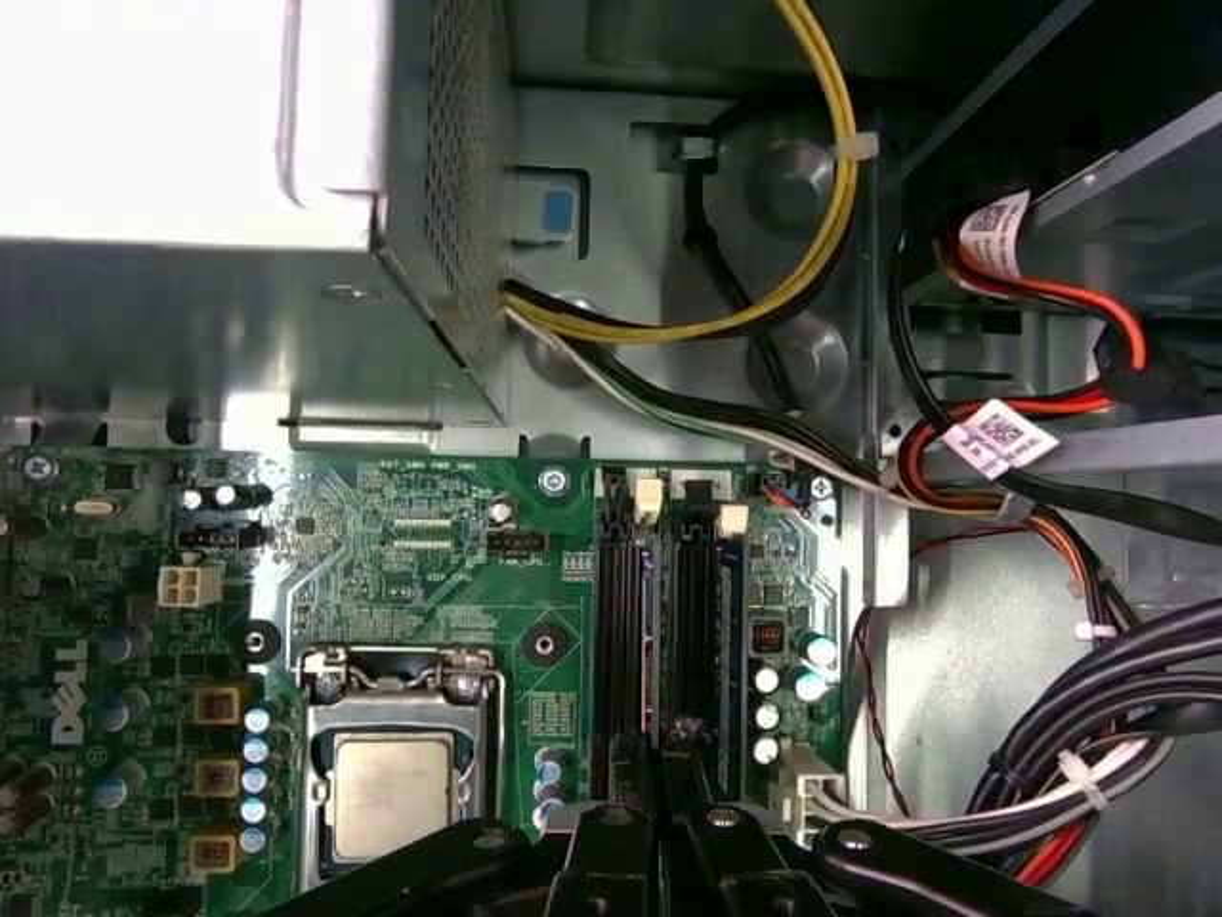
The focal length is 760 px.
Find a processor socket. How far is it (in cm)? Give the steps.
Position in the image: (392, 791)
Edges: (333, 797), (449, 797)
Apparent size = 449 − 333 = 116 px
Real size ≈ 2.9 cm
Depth = focal length × real size ÷ apparent size = 760 × 2.9 ÷ 116 = 19.0 cm
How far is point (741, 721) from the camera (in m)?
0.191
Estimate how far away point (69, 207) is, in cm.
6.0
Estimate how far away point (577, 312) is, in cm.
18.7
